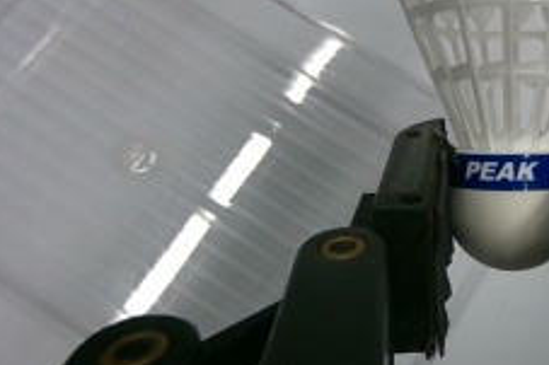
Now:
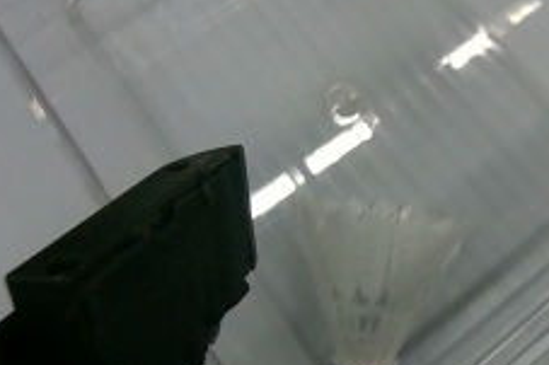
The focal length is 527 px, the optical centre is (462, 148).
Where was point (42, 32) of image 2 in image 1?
out of view
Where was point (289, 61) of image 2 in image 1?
[75, 137]
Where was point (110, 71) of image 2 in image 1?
out of view
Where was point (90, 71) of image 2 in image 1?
out of view
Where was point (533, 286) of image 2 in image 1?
hidden
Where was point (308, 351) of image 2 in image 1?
out of view
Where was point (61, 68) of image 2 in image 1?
out of view
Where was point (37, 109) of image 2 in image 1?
out of view
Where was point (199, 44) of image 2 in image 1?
out of view
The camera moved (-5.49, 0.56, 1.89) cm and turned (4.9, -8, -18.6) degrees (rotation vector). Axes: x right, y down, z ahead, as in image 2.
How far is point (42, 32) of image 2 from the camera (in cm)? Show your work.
Match in image 1: out of view, so can't triangulate
Depth by eye ~ 23.9 cm
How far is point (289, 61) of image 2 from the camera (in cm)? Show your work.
Match in image 1: (75, 137)
Lens distortion: small
With the camera's turn undone = (75, 137) rotated by (-4.9, 8, 18.6) degrees = (194, 80)
Shift in x = 194 - 289 = -95 px
Pixels from centre = 194 - 462 = -268 px
Depth = (focal length * move right - pixels from centre * move ahead) / shift = (527 * (-5.49) - (-268) * 1.89) / (-95) = (-2893.23 - (-506.52)) / (-95) = -2386.71 / (-95) = 25.1 cm
